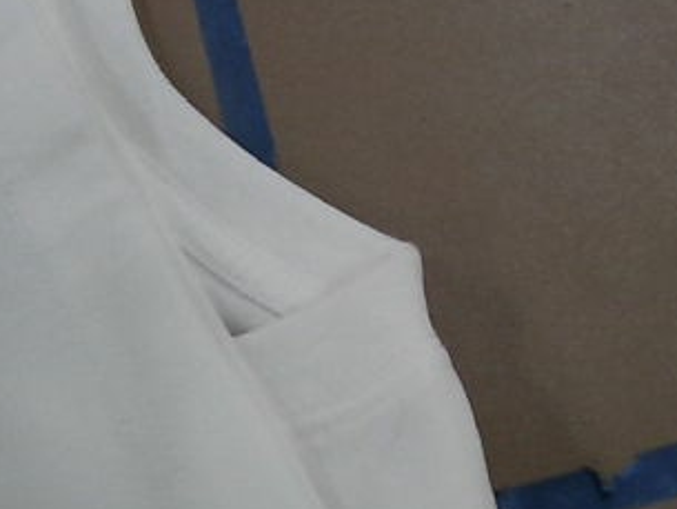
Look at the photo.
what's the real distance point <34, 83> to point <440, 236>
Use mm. 109 mm
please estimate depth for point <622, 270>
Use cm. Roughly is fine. 21 cm
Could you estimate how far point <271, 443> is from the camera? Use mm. 218 mm
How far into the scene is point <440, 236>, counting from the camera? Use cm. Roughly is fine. 22 cm
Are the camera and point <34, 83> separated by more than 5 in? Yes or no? yes
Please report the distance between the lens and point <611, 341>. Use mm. 209 mm
